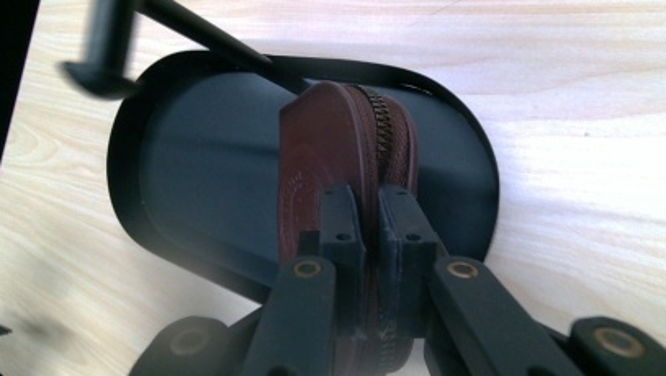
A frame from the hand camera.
what is distance of the tray at pixel column 189, row 174 to the camera
[1] 151 millimeters
[2] 79 millimeters
[3] 289 millimeters
[4] 552 millimeters
3
How far back from the lens is the spot at pixel column 660, row 196?
[1] 162 millimeters
[2] 239 millimeters
1
Camera distance of the spot at pixel column 409, row 262?
[1] 113 millimeters
[2] 76 millimeters
2
Can you tell how far the spot at pixel column 180, row 149 is from the camera?
[1] 295 millimeters
[2] 927 millimeters
[3] 523 millimeters
1
Of the two, the spot at pixel column 539, row 53 and the spot at pixel column 205, row 151, which is closest to the camera?
[1] the spot at pixel column 205, row 151
[2] the spot at pixel column 539, row 53
2
